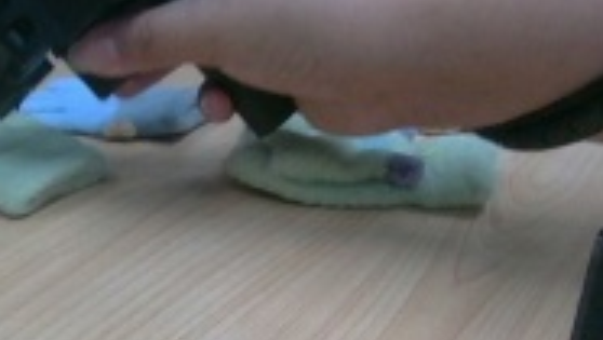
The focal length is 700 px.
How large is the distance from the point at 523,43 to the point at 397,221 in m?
0.092

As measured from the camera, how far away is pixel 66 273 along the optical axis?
0.249m

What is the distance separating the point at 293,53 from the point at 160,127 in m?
0.142

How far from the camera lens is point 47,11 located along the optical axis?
25.6 centimetres

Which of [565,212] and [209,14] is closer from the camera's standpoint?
[209,14]

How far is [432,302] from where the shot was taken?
245mm

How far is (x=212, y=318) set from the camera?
229mm

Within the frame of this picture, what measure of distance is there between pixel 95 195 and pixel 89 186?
0.41 inches

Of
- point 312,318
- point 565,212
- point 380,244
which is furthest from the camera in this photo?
point 565,212

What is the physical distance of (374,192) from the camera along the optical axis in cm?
31.2

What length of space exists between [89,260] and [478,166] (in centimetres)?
17.0

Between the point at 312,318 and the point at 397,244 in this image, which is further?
the point at 397,244

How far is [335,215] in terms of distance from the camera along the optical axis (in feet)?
1.000

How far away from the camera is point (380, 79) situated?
0.826ft

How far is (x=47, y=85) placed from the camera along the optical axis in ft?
1.466

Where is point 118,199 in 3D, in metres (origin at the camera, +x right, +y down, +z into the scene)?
(-0.083, 0.013, 0.311)

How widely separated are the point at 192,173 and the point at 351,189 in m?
0.080

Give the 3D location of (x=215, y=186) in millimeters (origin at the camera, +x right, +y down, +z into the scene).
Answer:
(-41, 8, 327)

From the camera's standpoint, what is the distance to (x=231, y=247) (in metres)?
0.275

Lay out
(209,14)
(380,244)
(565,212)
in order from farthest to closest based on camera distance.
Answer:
(565,212) > (380,244) > (209,14)

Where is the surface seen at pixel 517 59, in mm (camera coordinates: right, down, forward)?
(65, -34, 240)

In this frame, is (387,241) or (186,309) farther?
(387,241)

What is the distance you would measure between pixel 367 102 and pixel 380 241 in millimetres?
57
